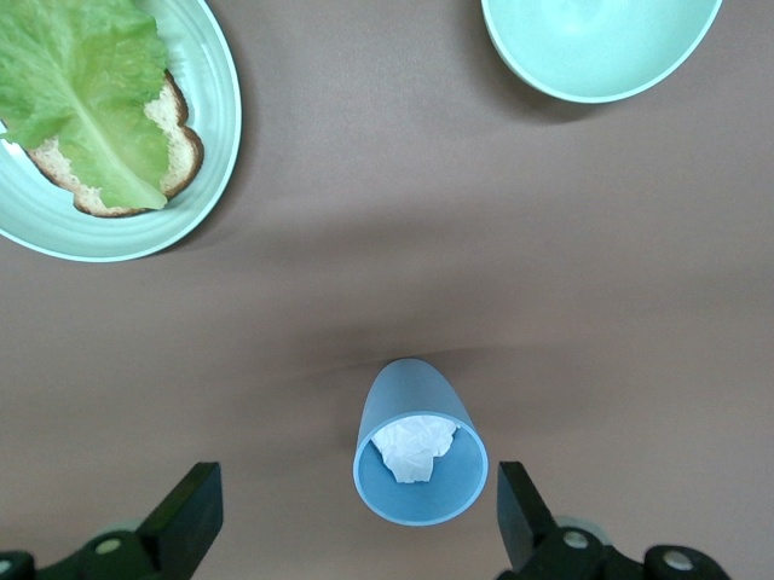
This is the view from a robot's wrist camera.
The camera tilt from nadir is 16°.
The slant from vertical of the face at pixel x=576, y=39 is 76°.
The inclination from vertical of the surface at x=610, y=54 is 50°.
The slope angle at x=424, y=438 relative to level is 21°.
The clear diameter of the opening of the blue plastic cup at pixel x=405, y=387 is 2.9 inches.
